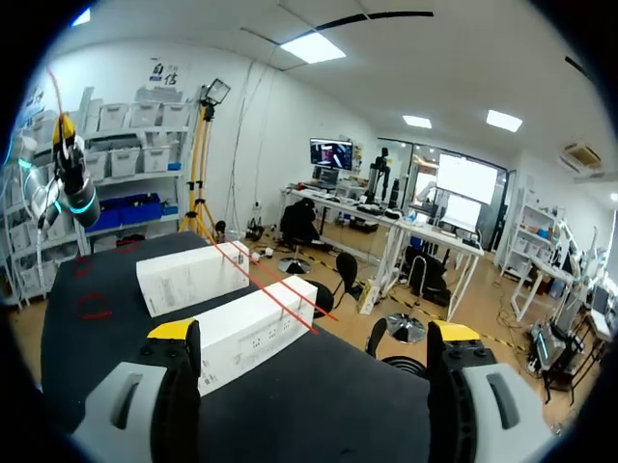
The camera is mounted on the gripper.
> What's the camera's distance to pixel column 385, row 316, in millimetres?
1590 millimetres
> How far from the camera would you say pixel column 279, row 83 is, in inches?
98.3 inches
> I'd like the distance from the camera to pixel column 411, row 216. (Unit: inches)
68.5 inches
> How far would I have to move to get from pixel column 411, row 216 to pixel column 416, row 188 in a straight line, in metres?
4.212 metres
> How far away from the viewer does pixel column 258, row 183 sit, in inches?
115.4 inches
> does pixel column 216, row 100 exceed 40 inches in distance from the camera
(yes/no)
Yes
